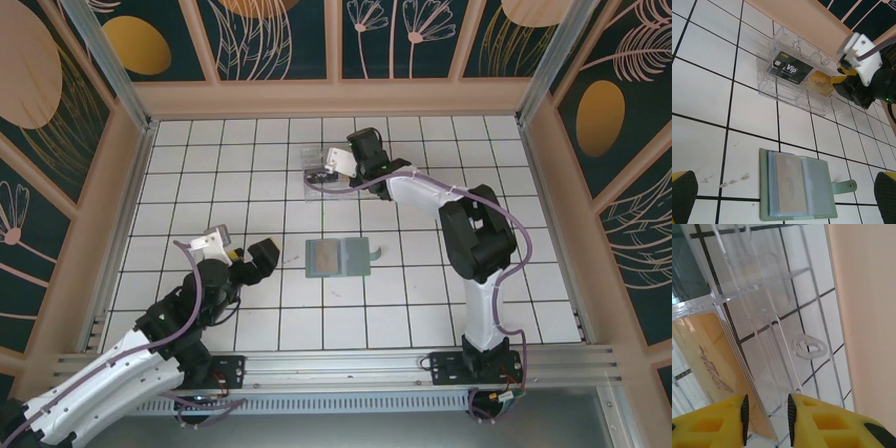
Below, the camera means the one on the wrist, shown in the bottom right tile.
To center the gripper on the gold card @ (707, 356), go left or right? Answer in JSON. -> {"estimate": "left"}
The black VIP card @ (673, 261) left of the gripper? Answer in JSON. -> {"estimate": true}
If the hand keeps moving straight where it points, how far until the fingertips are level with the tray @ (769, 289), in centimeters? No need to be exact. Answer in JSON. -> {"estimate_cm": 14}
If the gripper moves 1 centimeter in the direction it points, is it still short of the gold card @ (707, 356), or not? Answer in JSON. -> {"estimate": true}
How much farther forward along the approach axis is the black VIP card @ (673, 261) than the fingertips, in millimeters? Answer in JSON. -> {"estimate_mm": 25}
